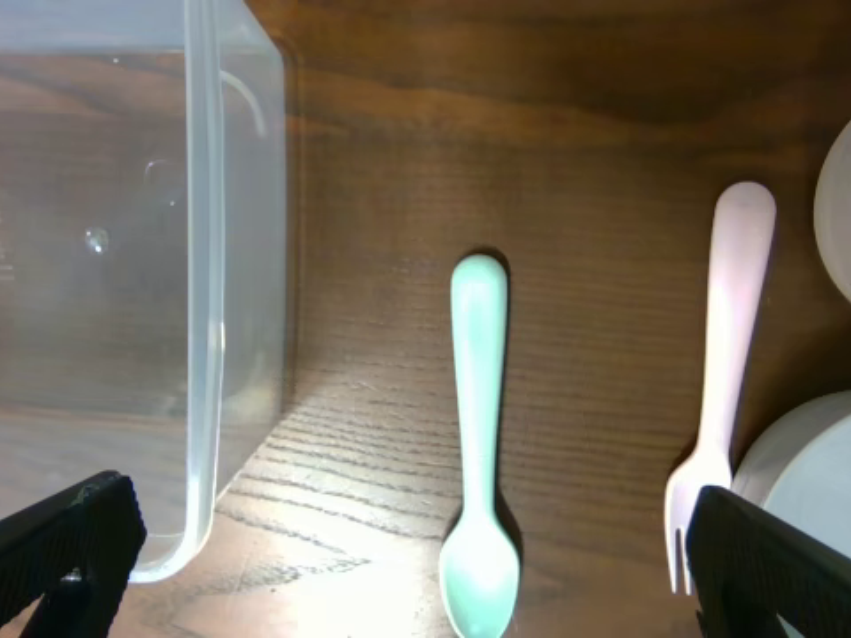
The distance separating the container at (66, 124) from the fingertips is 242 mm.
